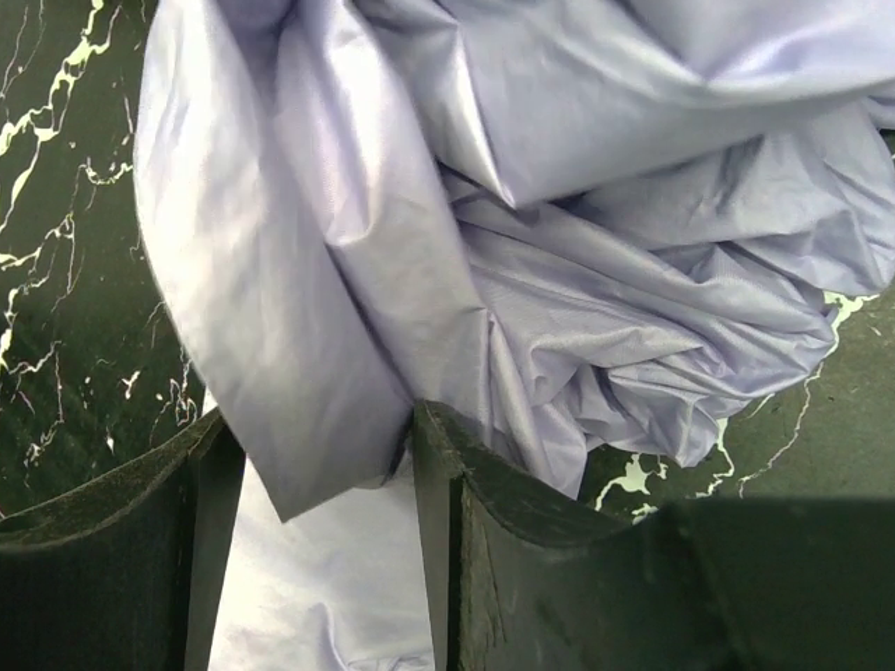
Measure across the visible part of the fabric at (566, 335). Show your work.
Physical span ≈ 12.5 cm
Edges: (181, 335), (832, 335)
Span in pixels = 832 - 181 = 651 px
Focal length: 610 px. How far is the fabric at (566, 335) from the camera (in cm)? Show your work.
Depth = focal length × physical span / span in pixels = 610 × 12.5 / 651 = 11.7 cm
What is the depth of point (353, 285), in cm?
12.1
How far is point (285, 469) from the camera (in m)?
0.125
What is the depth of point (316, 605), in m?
0.205
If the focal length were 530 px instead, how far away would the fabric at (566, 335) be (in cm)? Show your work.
Depth = focal length × physical span / span in pixels = 530 × 12.5 / 651 = 10.2 cm
